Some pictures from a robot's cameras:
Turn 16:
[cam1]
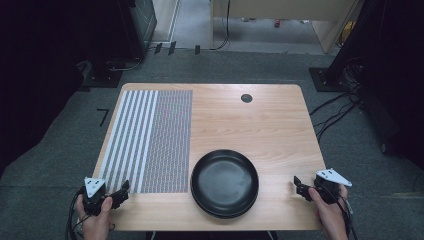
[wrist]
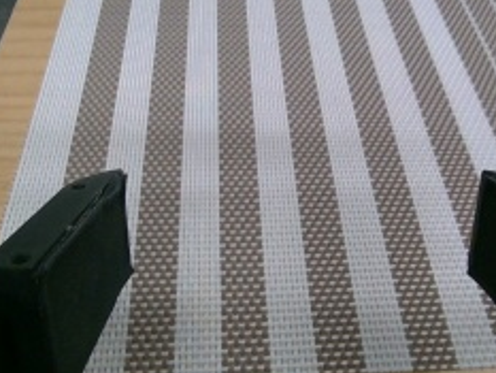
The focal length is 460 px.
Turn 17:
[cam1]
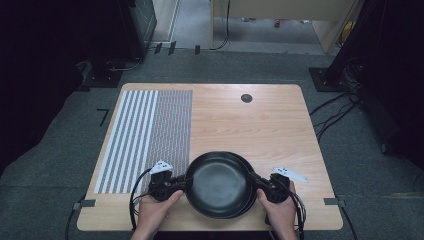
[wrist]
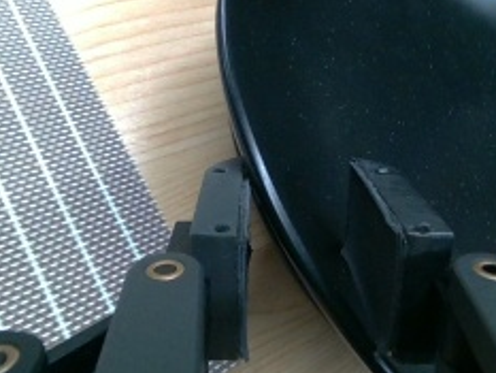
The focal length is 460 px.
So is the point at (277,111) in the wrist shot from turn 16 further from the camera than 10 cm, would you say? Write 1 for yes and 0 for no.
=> 1
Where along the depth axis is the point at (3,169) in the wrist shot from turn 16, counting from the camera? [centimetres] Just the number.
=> 13.8
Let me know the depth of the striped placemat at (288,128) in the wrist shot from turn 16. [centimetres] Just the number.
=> 14.8
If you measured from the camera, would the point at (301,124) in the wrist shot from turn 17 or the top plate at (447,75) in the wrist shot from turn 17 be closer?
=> point at (301,124) in the wrist shot from turn 17
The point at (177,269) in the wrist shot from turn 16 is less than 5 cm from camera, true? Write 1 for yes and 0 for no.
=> 0
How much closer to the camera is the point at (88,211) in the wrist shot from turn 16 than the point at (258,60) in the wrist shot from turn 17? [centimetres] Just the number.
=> 7.1
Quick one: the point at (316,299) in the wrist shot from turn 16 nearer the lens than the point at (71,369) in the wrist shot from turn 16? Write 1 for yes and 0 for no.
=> 0
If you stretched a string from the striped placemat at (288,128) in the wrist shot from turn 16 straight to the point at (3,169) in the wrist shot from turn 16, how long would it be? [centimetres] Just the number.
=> 8.7
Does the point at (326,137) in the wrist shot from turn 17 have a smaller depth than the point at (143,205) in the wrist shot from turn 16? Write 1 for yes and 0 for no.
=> 0
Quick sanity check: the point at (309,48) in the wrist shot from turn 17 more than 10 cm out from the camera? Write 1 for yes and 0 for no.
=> 1
